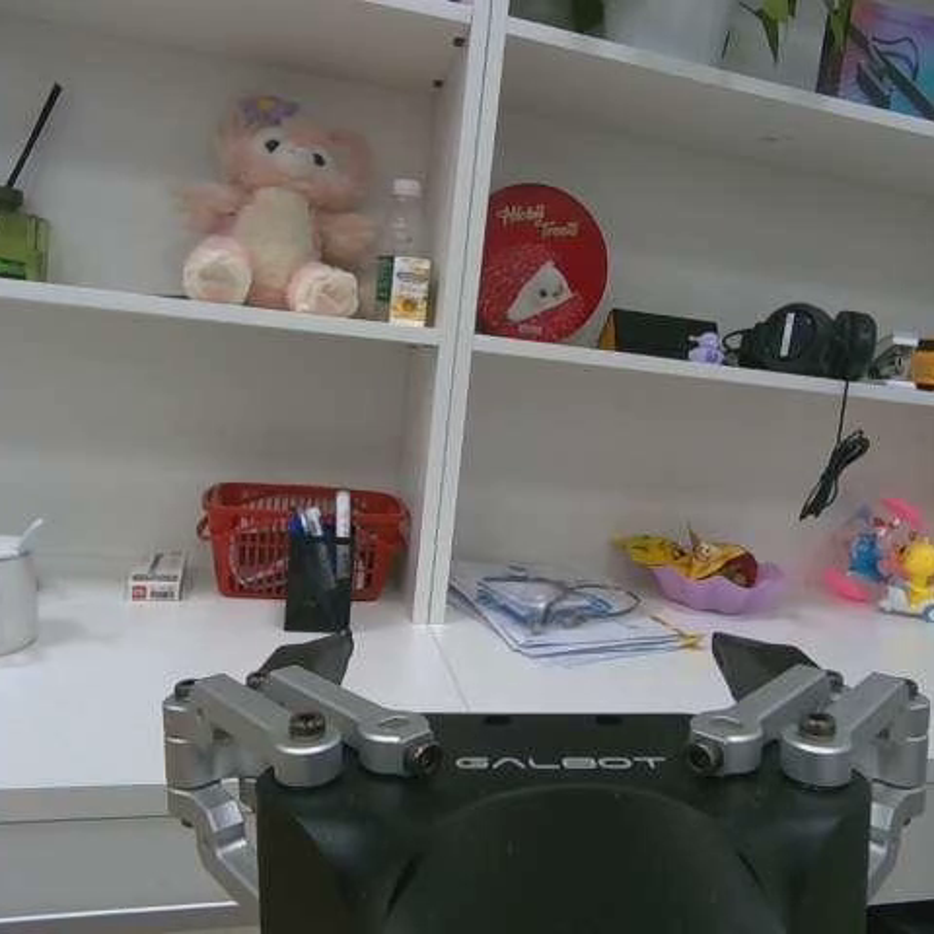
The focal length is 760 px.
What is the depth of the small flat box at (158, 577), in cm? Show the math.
Real size ≈ 6.2 cm
Edges: (129, 577), (185, 577)
Size in the image = 185 − 129 = 56 px
Depth = focal length × real size / size in the image = 760 × 6.2 / 56 = 84.1 cm
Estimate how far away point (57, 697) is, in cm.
62.4
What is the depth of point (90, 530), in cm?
101.3
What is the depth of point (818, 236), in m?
1.211
